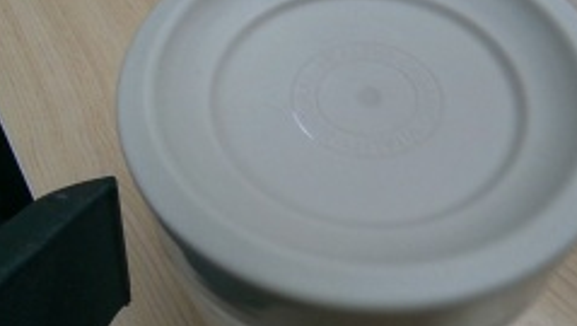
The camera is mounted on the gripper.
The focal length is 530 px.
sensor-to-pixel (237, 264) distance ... 8.0 cm
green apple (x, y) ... No green apple in view
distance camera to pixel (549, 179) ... 8.7 cm
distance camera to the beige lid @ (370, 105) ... 10.3 cm
